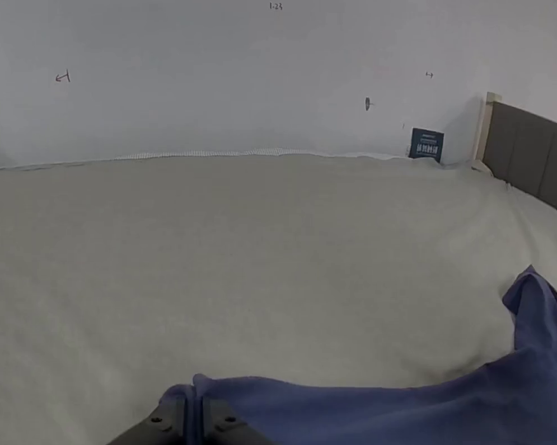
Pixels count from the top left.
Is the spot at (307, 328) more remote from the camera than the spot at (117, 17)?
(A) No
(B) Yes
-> A
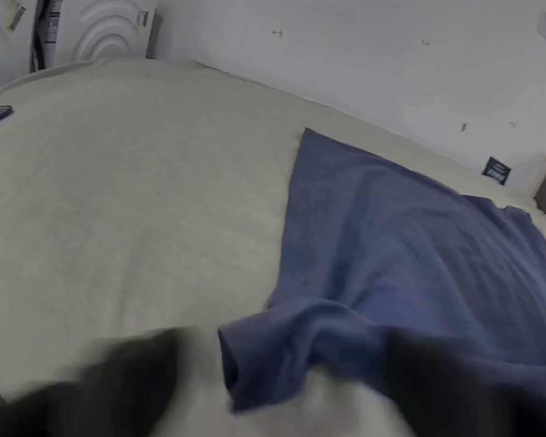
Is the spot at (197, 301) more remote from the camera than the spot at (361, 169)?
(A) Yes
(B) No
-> B
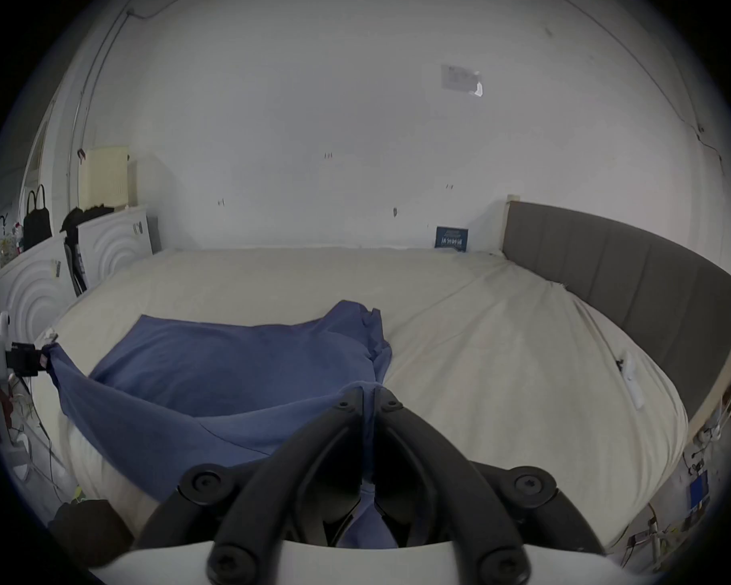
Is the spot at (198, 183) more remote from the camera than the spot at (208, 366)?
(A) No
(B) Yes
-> B
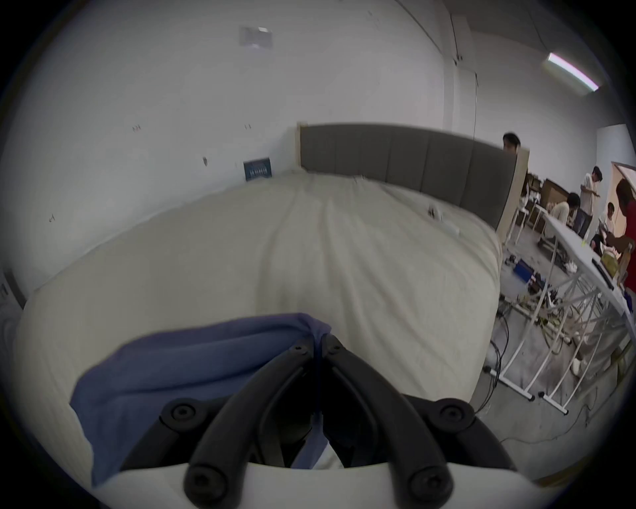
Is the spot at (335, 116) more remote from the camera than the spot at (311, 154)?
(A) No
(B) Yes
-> B
